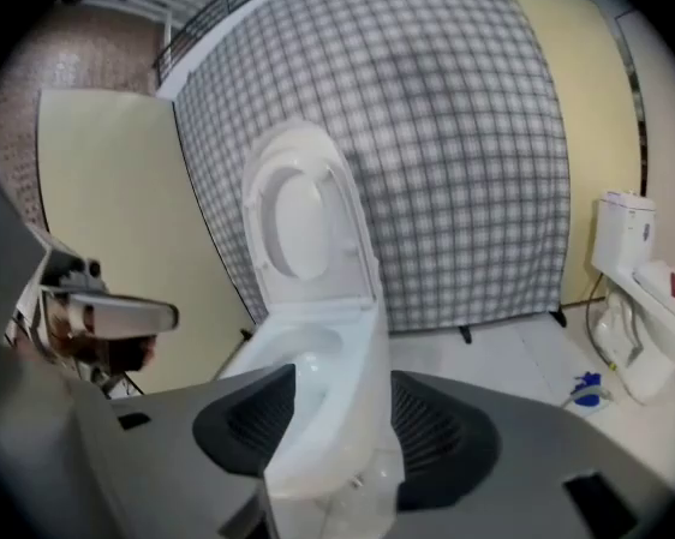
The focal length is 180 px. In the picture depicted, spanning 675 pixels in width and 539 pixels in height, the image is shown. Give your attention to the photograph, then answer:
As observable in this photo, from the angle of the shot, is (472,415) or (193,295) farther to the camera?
(193,295)

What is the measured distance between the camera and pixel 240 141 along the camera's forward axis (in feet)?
2.324

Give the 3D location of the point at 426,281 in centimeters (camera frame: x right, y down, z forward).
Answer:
(38.4, 4.8, 72.8)

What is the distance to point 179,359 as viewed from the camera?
73.3 cm

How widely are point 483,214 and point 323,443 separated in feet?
2.687

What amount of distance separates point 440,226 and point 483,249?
0.209 meters

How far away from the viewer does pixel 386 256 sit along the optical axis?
734mm

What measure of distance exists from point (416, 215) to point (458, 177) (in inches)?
8.17

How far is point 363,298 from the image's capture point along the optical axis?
0.498m

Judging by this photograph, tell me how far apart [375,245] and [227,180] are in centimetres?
83.3

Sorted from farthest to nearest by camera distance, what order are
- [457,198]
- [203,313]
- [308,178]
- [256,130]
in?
[203,313] > [256,130] > [457,198] > [308,178]

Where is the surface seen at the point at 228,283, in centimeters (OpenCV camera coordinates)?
(-78.0, 9.5, 118.8)

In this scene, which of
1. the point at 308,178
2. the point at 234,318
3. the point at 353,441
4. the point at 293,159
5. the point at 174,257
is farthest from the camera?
the point at 234,318

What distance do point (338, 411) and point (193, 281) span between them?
1.129m

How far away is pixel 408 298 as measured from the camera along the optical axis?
2.574 ft

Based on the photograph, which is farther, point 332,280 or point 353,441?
point 332,280

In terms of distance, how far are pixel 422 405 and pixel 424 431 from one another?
1.4cm

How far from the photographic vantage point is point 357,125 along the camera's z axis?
0.554 meters

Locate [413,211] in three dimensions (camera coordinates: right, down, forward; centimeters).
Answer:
(28.2, -21.7, 63.3)

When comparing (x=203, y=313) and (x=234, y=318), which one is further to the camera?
(x=234, y=318)

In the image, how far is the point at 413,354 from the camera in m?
0.769

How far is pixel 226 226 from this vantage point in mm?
989

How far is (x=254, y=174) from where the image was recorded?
49.2 cm
